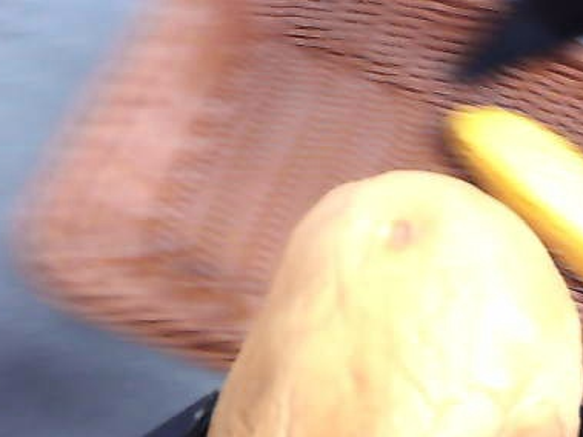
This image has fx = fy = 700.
For my depth test, please say which of the spot at pixel 540,191 and the spot at pixel 6,270 is the farther object. Reply in plain English. Answer: the spot at pixel 6,270
Less than 0.2 m from the camera: is that where the spot at pixel 513,163 is? Answer: No.
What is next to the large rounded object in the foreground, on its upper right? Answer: A bright yellow elongated object is next to it.
Guess how far the spot at pixel 119,353 is from the lens. Round it. Reply in plain English. Answer: It's 0.40 m away.
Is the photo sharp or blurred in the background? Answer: Blurred by motion
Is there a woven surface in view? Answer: Yes, a reddish-brown woven surface is in view.
From the viewpoint of this shot, is the brown potato at pixel 393,423 under 0.05 m away? Answer: No.
